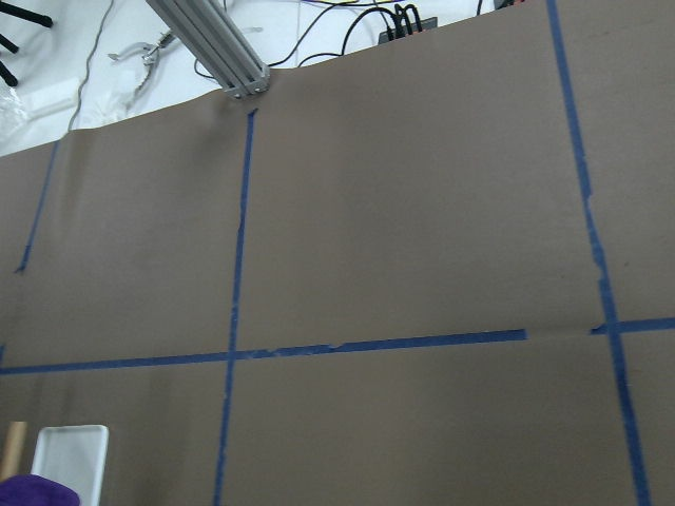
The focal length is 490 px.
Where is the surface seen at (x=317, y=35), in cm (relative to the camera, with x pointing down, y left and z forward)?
(-38.9, 3.7, 87.8)

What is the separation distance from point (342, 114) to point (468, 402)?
38.4 cm

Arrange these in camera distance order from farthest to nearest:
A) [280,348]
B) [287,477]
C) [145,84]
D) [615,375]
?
[145,84] → [280,348] → [287,477] → [615,375]

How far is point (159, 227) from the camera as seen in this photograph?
68.6 centimetres

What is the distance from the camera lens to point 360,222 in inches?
22.30

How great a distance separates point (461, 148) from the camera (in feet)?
1.807

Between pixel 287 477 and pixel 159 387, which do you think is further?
pixel 159 387

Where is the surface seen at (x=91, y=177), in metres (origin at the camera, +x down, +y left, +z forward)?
(-0.119, 0.398, 0.783)

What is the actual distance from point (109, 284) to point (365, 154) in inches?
15.79

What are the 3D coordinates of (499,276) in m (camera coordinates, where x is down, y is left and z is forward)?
(0.025, -0.160, 0.485)

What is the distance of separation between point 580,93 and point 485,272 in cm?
22.2

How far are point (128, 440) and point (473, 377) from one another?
1.345 ft

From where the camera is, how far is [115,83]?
3.373 ft

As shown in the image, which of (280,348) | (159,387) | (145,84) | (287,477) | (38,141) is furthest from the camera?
(38,141)

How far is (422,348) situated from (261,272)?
8.65 inches

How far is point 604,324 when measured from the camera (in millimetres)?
434

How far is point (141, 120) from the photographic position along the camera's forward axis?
78.5cm

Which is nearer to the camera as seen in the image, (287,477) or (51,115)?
(287,477)

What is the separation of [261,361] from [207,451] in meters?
0.113

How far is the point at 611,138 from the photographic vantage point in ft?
1.610

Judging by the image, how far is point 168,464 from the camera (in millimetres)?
549

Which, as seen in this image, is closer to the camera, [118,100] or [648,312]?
[648,312]

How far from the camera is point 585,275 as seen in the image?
1.491 ft
